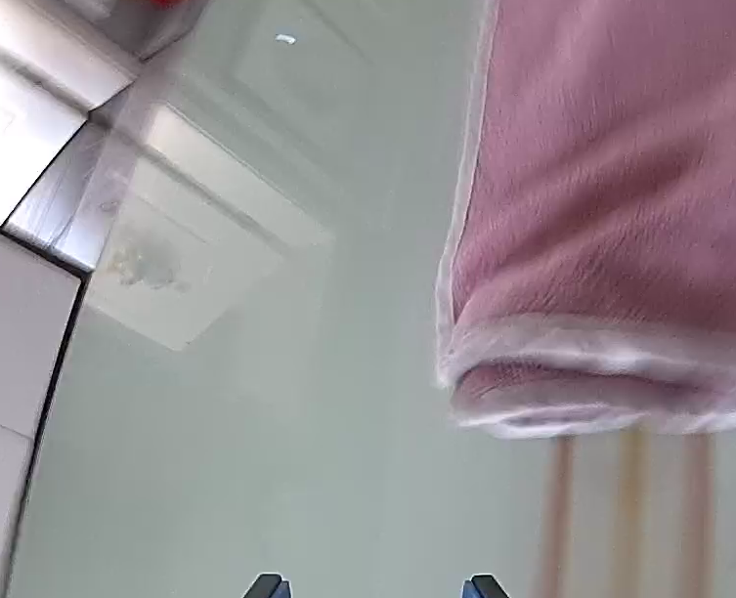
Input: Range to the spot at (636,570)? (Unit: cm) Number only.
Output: 14.3
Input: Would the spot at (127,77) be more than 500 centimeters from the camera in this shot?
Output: No
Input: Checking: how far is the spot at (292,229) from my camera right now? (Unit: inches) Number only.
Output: 11.3
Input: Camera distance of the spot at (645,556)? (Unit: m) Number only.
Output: 0.144
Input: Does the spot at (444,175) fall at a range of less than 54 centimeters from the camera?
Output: Yes
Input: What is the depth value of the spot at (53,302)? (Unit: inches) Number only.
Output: 58.2
